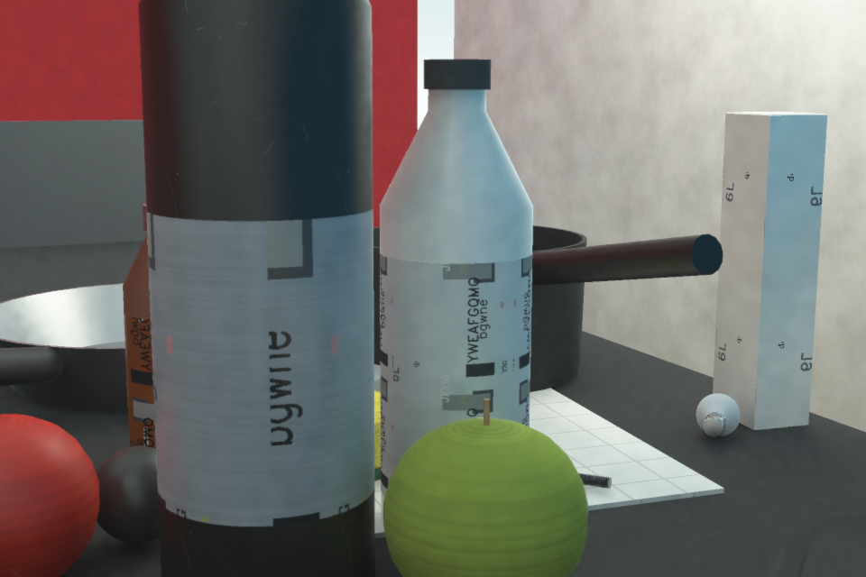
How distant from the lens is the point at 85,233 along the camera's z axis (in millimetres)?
1493

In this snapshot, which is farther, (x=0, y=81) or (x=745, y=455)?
(x=0, y=81)

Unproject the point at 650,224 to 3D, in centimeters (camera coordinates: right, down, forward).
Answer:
(23.9, -7.0, 128.6)

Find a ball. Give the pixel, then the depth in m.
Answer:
(129, 495), 0.504 m

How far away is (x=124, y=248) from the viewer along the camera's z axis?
1456 mm

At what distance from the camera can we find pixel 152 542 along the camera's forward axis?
533 mm

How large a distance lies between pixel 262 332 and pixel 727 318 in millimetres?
386

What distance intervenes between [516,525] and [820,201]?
35.9cm

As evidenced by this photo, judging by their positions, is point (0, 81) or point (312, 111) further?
point (0, 81)

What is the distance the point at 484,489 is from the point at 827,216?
2.339ft

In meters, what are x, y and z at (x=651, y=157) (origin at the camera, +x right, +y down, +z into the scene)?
(0.238, -0.143, 1.276)

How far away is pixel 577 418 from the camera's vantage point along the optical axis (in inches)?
28.36

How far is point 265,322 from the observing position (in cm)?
42.6

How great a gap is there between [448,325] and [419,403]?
0.125 ft

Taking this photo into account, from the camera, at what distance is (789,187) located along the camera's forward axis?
68.3cm

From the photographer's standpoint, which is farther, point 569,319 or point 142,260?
point 569,319

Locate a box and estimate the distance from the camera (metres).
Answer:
[769,264], 0.688 metres

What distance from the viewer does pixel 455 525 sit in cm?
42.7

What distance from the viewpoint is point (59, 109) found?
367.7cm
